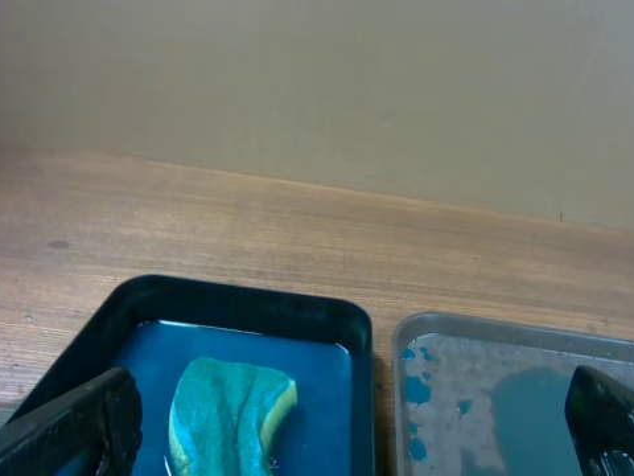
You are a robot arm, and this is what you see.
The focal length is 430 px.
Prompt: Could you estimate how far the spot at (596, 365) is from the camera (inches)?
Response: Maybe 13.7in.

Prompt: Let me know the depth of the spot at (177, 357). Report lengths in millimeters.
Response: Its depth is about 320mm.

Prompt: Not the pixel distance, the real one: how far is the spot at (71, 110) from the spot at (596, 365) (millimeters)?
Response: Somewhere around 688mm.

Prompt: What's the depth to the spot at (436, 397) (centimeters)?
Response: About 30.8cm.

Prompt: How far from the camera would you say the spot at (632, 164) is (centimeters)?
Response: Maybe 56.1cm.

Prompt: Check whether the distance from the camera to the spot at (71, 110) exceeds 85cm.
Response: no

